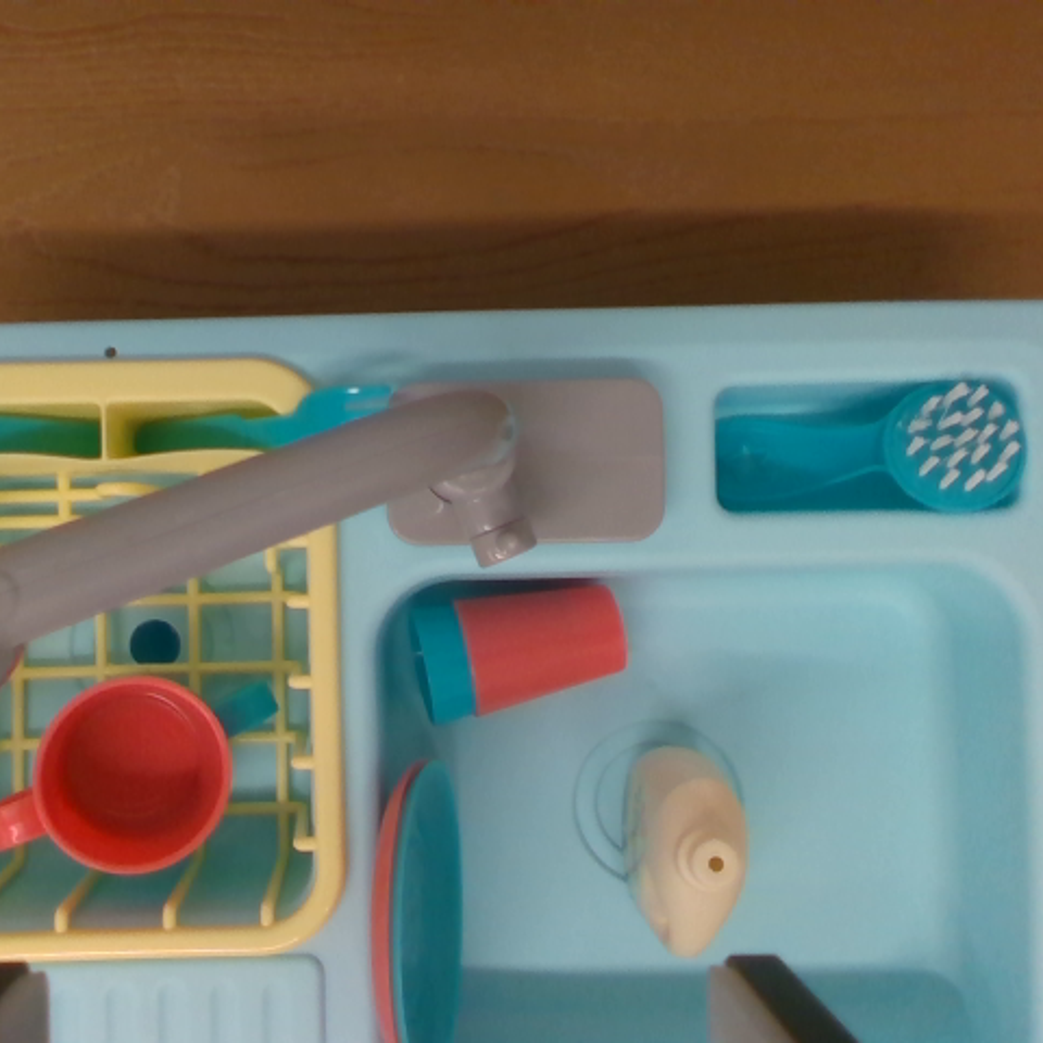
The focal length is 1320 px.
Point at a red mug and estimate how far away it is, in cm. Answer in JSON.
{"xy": [133, 761], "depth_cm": 43.7}
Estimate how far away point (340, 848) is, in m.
0.407
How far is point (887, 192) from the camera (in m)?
0.512
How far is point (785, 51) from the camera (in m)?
0.514
